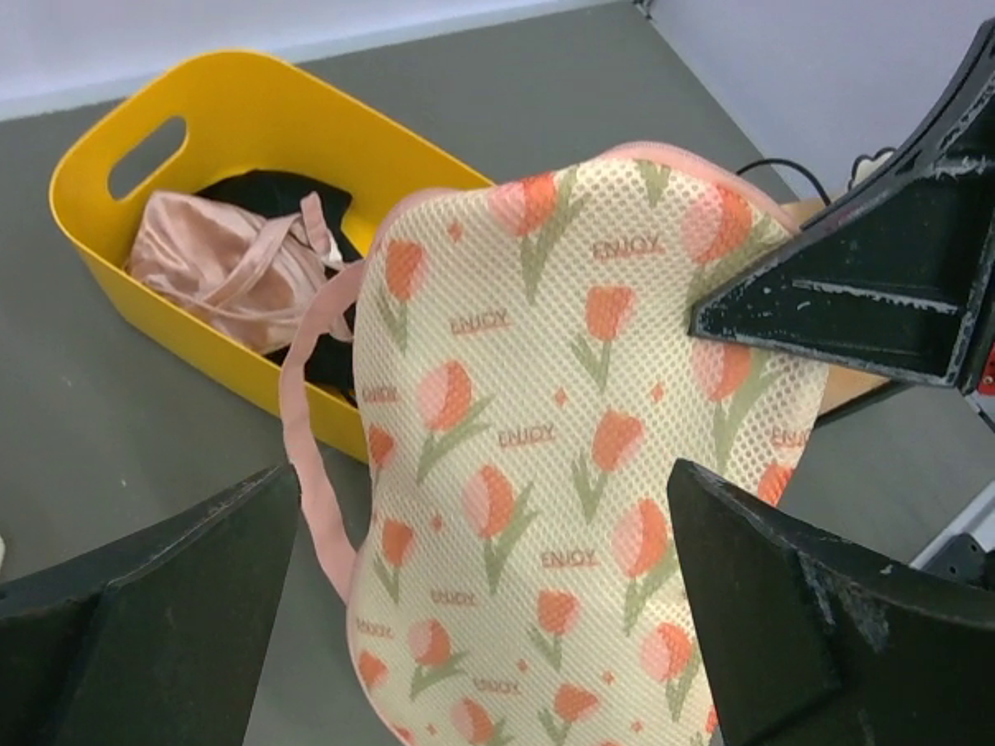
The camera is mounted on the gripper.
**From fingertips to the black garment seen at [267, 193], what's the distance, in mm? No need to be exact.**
406 millimeters.

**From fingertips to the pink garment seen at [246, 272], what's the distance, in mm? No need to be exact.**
323 millimeters.

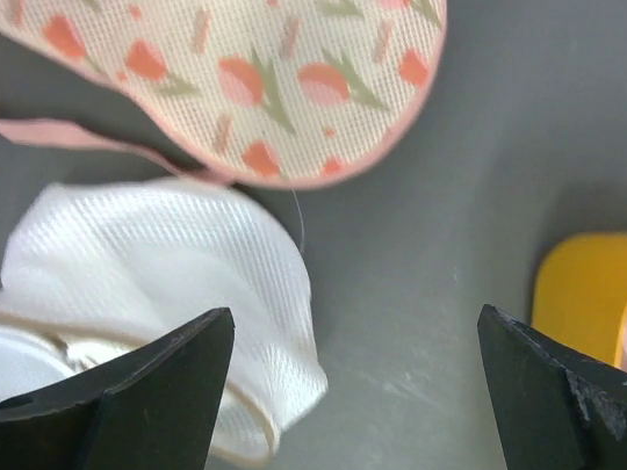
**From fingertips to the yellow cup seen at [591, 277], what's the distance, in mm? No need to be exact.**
186 millimeters.

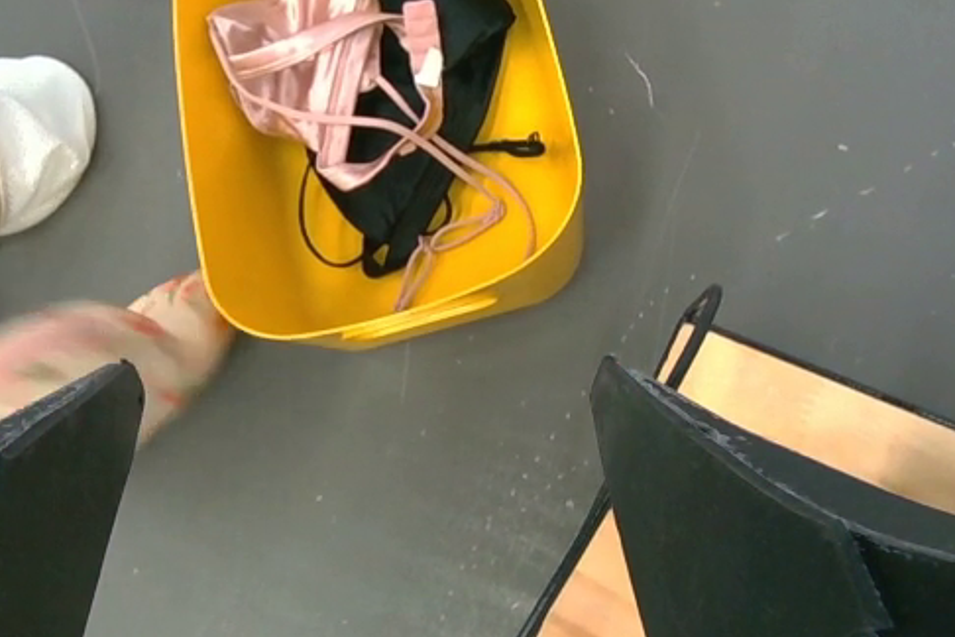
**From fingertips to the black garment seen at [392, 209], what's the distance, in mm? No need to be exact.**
341 millimeters.

